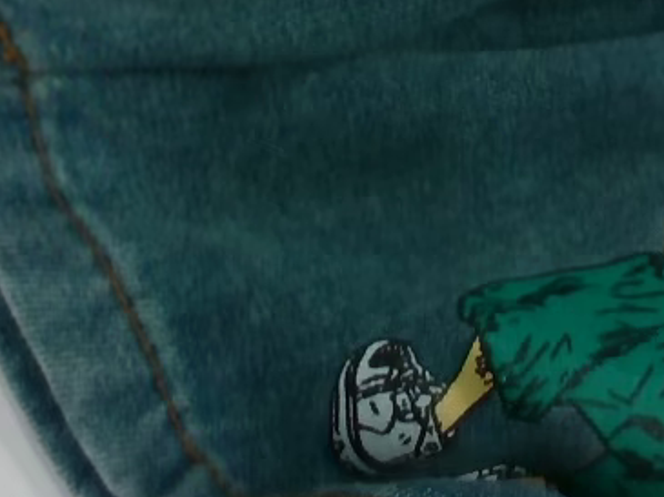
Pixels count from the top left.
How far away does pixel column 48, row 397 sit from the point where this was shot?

~17.9 cm

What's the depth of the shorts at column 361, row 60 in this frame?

~20.2 cm

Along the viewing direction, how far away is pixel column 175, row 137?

~19.2 cm

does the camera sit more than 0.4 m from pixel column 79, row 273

No

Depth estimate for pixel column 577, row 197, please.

~22.0 cm

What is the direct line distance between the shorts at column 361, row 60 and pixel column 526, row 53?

~3.4 cm

